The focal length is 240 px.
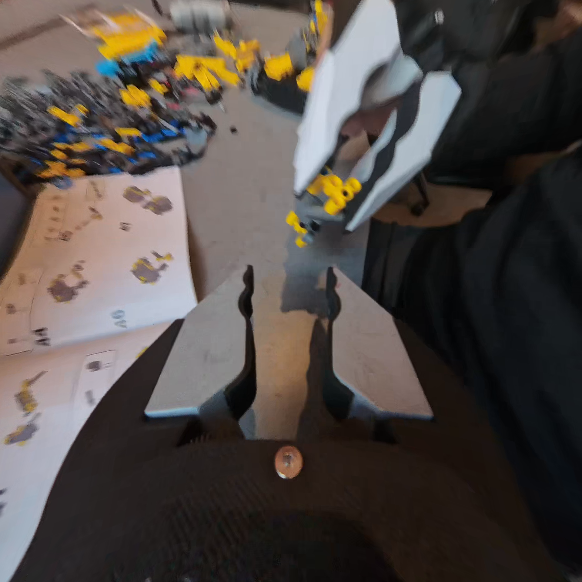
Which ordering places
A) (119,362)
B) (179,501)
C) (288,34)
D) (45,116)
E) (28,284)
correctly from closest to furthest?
(179,501) < (119,362) < (28,284) < (45,116) < (288,34)

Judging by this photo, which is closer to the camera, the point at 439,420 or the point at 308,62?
the point at 439,420

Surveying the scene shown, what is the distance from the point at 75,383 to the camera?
0.14 m

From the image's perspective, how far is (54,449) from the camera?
0.411 ft

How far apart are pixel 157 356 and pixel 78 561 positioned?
4.6cm

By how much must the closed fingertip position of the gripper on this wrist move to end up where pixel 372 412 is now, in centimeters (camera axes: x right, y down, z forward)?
(2.1, 4.6, -8.9)

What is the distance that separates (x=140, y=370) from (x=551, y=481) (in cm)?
25.5

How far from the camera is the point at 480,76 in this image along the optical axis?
13.8 centimetres

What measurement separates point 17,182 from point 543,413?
1.439ft

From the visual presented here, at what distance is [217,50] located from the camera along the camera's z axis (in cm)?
42.0

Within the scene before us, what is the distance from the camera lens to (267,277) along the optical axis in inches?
7.99

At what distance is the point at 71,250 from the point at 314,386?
8.50 inches

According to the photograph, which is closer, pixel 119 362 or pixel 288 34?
pixel 119 362

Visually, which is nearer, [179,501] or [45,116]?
[179,501]

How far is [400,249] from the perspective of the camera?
338 millimetres

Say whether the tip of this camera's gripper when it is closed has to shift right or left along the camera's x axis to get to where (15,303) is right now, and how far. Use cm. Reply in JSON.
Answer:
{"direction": "left", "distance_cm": 18.2}

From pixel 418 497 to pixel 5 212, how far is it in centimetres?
31.0

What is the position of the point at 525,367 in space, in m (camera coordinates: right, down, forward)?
(0.154, 0.050, 0.161)

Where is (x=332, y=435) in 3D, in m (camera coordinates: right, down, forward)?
(0.025, 0.087, 0.147)

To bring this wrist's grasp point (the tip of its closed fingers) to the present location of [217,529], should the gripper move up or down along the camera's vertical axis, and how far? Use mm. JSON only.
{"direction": "down", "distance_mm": 55}

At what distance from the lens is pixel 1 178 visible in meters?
0.20

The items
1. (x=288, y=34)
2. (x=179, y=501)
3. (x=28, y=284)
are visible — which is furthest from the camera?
(x=288, y=34)

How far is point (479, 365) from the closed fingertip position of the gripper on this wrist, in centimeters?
16.4

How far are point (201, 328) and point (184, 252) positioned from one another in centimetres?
12.4

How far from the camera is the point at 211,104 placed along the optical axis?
32.9 centimetres

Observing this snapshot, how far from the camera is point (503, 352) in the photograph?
0.17 m

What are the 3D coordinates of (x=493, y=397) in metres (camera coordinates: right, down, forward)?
(0.148, 0.078, 0.178)
